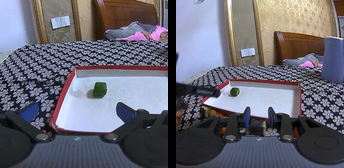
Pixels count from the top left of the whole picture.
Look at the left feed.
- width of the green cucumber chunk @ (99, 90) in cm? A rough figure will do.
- Looks like 3 cm.
